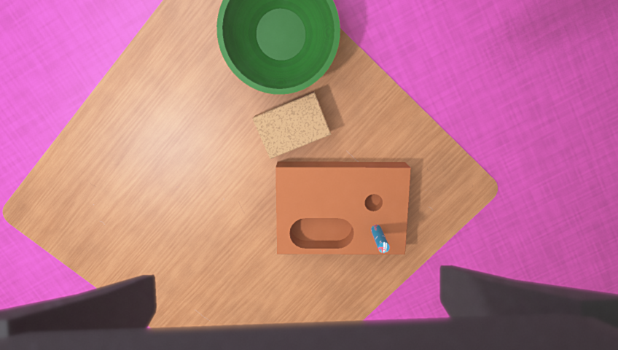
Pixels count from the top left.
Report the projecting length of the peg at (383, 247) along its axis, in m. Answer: ~0.042 m.
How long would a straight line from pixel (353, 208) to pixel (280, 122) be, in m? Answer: ~0.106 m.
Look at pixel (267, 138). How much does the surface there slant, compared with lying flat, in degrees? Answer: ~0 deg.
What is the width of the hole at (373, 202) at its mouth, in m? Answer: ~0.017 m.
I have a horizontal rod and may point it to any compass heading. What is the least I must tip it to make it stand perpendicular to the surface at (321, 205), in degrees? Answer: ~90 deg.
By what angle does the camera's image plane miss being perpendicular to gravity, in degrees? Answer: ~15 deg.
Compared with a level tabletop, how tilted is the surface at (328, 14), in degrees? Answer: ~64 deg.
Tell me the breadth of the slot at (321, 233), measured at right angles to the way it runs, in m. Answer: ~0.031 m.
